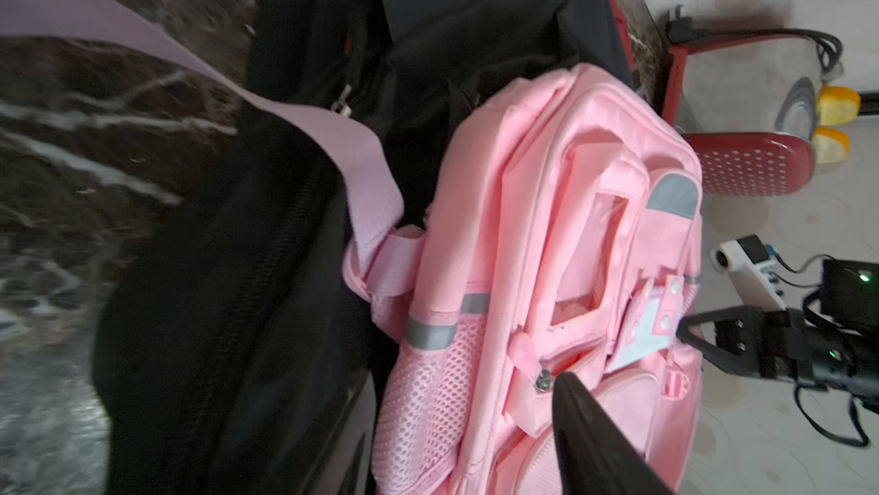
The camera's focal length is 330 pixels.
Question: Which half of the photo should I crop off to remove the pink strap near <92, 19>, left or right?
Answer: left

Question: Does moving the pink strap near <92, 19> to the image centre require increasing its x-coordinate?
Answer: yes

